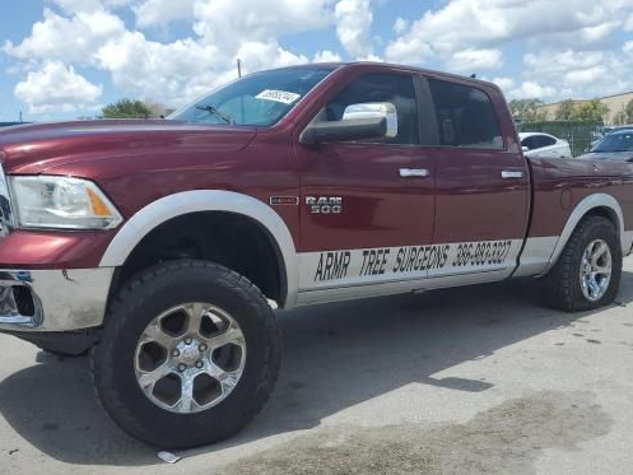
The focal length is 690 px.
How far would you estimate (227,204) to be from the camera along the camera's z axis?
11.2ft

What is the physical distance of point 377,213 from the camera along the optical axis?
4142mm

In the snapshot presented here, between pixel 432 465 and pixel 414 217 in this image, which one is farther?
pixel 414 217

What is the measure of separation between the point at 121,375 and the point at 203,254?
1044 millimetres

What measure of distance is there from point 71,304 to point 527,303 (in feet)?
14.7

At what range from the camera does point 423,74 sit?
4.78m

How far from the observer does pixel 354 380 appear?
4341 millimetres

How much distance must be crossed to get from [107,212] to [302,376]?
1.89m

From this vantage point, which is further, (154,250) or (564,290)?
(564,290)

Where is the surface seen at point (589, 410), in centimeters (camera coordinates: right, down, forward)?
(147, 94, 378)

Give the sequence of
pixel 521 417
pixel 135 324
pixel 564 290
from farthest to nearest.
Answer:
pixel 564 290 → pixel 521 417 → pixel 135 324

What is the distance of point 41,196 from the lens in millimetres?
3047

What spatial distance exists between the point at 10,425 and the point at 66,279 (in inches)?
48.0

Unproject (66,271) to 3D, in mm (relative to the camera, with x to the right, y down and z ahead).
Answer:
(-1085, 149, 2990)

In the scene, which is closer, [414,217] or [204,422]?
[204,422]

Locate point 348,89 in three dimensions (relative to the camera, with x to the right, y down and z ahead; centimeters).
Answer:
(19, -89, 421)

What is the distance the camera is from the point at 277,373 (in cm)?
354

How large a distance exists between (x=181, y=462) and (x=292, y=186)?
150cm

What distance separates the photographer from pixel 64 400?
4013 millimetres

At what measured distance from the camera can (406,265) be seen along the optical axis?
4.42m

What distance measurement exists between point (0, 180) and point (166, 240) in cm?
91

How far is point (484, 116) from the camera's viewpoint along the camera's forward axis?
5191 mm

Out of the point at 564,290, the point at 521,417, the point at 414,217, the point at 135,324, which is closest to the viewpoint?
the point at 135,324
